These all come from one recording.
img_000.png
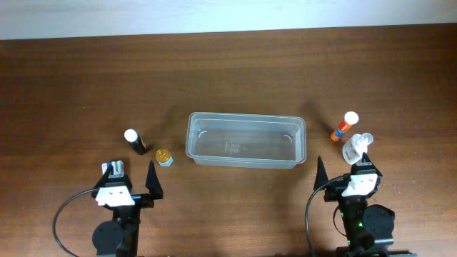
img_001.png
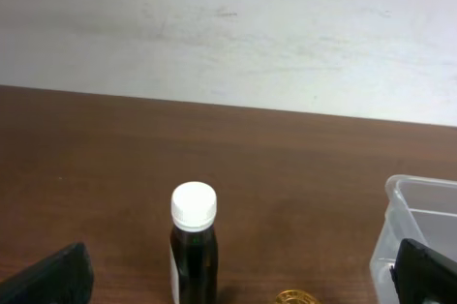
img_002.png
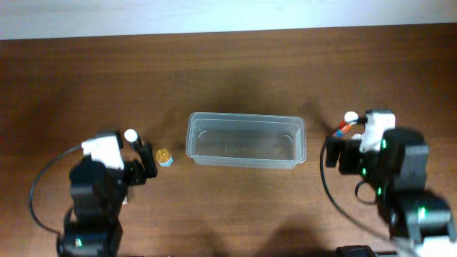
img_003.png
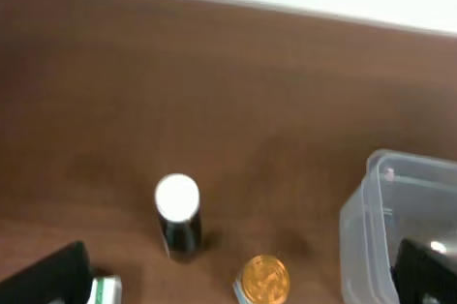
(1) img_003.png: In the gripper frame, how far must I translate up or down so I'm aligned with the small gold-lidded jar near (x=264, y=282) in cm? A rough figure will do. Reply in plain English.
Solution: You need 13 centimetres down.
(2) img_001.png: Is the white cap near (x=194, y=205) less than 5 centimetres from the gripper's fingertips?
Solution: no
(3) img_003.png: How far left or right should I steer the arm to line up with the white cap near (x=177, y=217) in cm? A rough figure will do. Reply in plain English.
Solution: Best guess: 5 centimetres left.
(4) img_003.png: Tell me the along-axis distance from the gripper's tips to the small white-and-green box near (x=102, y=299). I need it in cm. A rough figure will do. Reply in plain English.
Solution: Estimated 10 centimetres.
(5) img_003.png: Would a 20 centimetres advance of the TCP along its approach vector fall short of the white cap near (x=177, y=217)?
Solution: no
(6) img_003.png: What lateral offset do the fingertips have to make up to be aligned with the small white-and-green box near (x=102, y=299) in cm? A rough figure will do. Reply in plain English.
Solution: Around 11 centimetres left.
